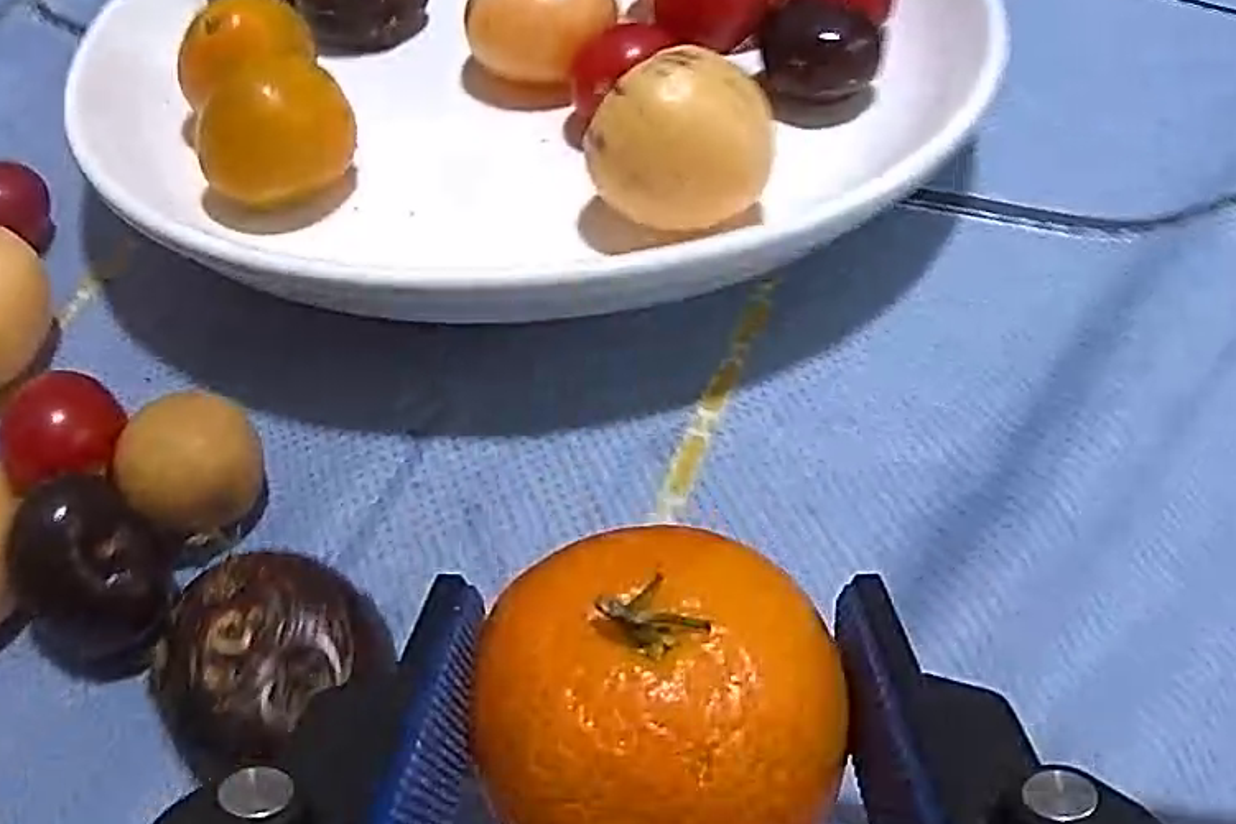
Drag the dark fruit near (x=817, y=45) horizontally toward the nearest side edge of the frame. Which of its sides is at the front, right or left?

right

If pixels are streamed from the bottom row upward, does the dark fruit near (x=817, y=45) arrive before the orange near (x=660, y=691)?

no

Which would a lidar pulse from the camera bounce back from sooner: the orange near (x=660, y=691) or the dark fruit near (x=817, y=45)?

the orange

In a top-to-bottom list of what's in the photo, would the dark fruit near (x=817, y=45) be placed ahead of the orange near (x=660, y=691)?

yes

In a nearest-first ordering of the dark fruit near (x=817, y=45) and the orange near (x=660, y=691) by distance from the camera, would placing the orange near (x=660, y=691) second be wrong or correct?

wrong

